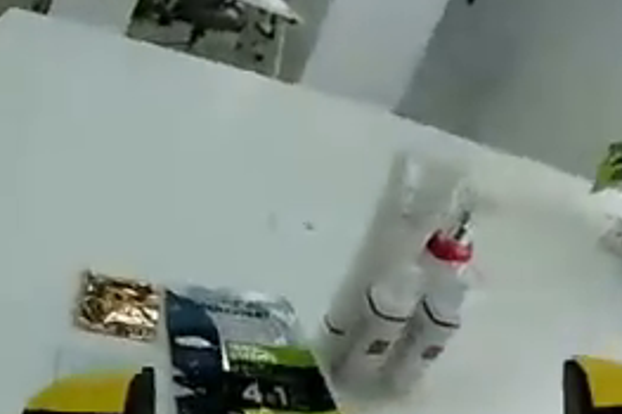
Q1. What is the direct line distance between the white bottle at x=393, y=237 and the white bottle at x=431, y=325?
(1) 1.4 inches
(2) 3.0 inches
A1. 2

